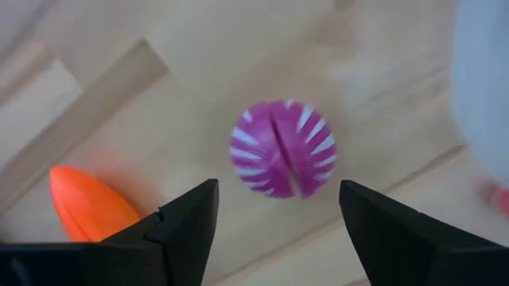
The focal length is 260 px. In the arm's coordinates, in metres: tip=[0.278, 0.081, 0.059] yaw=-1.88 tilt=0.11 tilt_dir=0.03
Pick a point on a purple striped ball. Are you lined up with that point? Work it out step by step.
Purple striped ball: at (281, 143)
Going straight down, the gripper lands at: (278, 170)
Error right in the picture ≈ 0.002 m
Error up in the picture ≈ 0.014 m
Picture right, in the arm's axes = (cos(yaw), sin(yaw)) = (cos(-1.88), sin(-1.88)) = (-0.304, -0.953)
Picture up, in the arm's axes = (-sin(yaw), cos(yaw)) = (0.953, -0.304)
Move = error right × picture right + error up × picture up = 0.002 × (-0.304, -0.953) + 0.014 × (0.953, -0.304) = (0.013, -0.006) m
Goal = tip + move = (0.278, 0.081) + (0.013, -0.006) = (0.291, 0.075) m
Distance to move = √(0.013² + (-0.006)²) = 0.014 m
Lined up (within 0.02 m)? 0.014 < 0.02, so yes
